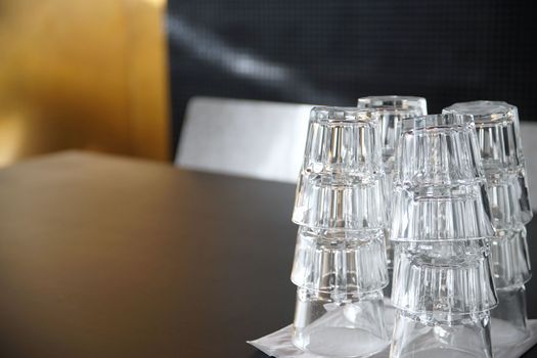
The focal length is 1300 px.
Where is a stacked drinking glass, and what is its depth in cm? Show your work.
Position in the image: (505, 210)
Edge pixels: (493, 101), (516, 341)
Size in pixels = sqrt((516 - 493)^2 + (341 - 101)^2) = 241 px
Physical size ≈ 19.3 cm
Distance from the camera = focal length * physical size / size in pixels = 1300 * 19.3 / 241 = 104.1 cm
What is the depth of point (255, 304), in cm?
115.5
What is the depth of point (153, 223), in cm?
147.6
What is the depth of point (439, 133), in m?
0.931
